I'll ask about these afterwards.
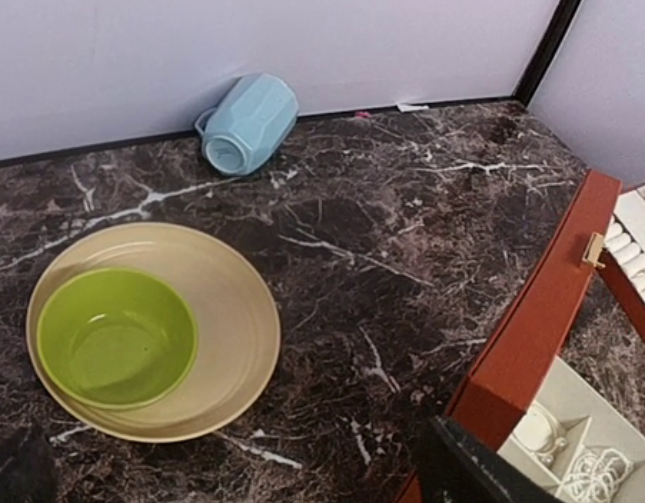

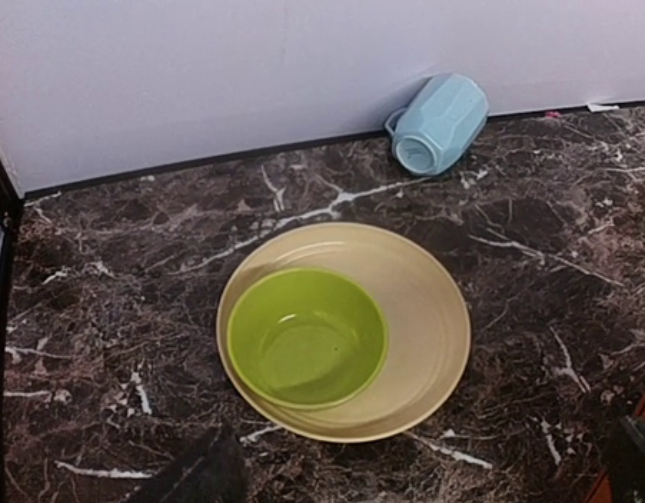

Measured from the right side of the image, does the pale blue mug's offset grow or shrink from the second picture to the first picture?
grow
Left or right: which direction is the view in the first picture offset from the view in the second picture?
right
